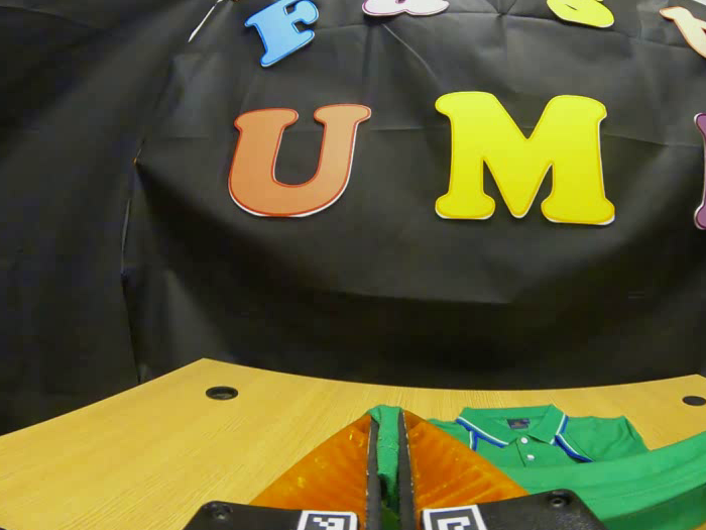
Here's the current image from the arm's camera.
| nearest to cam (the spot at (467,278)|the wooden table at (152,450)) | The wooden table at (152,450) |
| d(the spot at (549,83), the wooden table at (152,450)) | 0.940m |
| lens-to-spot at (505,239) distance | 0.523m |
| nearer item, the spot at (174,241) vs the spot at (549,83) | The spot at (549,83) |
